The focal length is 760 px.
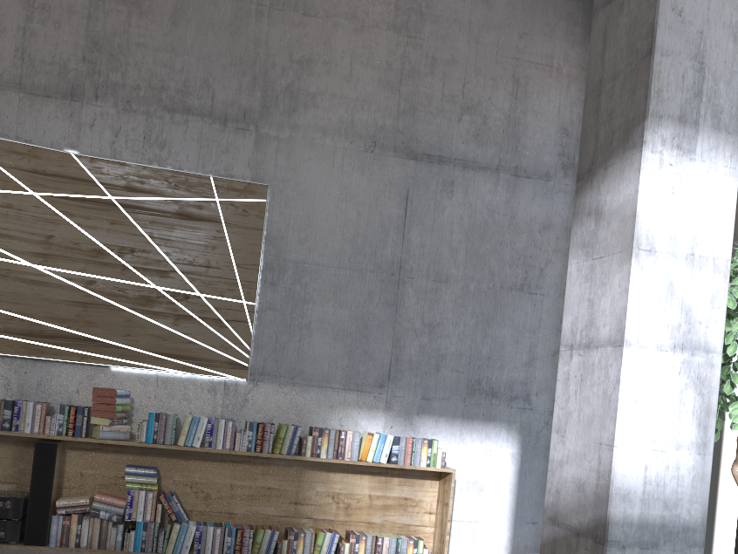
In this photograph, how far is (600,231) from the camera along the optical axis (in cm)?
311

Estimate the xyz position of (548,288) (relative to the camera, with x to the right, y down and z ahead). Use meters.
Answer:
(1.50, 0.10, 6.49)

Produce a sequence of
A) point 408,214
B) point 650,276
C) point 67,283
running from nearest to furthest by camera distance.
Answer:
1. point 650,276
2. point 67,283
3. point 408,214

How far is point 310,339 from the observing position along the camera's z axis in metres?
5.96

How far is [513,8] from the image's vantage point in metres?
6.69

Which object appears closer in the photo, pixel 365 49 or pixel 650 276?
pixel 650 276

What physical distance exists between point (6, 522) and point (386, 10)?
15.8 feet

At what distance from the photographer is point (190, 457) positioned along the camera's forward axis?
18.5 ft

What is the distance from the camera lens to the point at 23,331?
539 centimetres

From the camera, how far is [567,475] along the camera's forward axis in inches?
120

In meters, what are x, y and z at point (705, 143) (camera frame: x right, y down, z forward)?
(1.25, -0.49, 2.97)

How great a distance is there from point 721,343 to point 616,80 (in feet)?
3.66

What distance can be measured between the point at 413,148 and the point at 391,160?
0.71 feet

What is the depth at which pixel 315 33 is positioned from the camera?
6262mm

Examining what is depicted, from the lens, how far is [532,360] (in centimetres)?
638

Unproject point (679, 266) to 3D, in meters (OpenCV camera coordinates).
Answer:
(1.15, -0.03, 2.89)

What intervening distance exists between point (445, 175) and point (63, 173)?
2.94m

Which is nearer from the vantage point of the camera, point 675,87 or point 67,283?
point 675,87

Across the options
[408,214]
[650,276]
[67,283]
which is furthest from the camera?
[408,214]

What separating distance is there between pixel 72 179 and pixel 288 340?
1.97 meters

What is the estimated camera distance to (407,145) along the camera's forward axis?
634 cm

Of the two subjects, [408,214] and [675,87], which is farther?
[408,214]

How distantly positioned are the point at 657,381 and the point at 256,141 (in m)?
4.02
